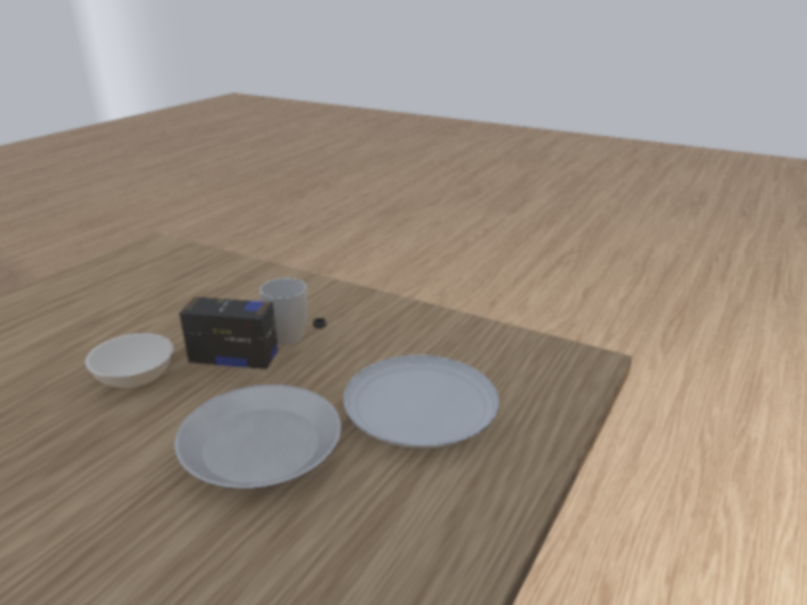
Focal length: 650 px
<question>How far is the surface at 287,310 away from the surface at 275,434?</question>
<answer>18 cm</answer>
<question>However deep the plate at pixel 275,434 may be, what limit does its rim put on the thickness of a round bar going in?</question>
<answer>15 cm</answer>
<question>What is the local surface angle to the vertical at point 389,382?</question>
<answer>88 degrees</answer>
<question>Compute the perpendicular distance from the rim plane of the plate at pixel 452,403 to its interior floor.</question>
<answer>1 cm</answer>
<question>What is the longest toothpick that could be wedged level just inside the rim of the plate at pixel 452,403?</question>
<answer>16 cm</answer>
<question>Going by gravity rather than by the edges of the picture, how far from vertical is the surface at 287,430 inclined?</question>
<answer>90 degrees</answer>
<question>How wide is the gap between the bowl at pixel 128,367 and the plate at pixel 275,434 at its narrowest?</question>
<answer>8 cm</answer>
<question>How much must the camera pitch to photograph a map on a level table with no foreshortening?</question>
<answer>63 degrees</answer>
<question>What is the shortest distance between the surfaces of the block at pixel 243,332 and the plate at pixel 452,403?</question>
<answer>11 cm</answer>
